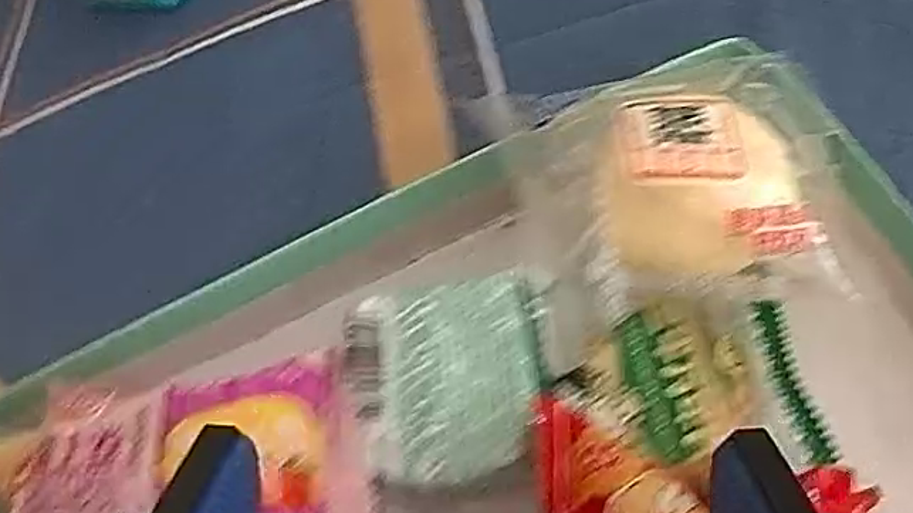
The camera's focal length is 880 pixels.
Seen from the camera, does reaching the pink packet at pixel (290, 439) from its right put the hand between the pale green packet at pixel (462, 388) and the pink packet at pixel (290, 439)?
yes
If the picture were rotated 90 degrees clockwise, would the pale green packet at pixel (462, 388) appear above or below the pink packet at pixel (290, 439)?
below
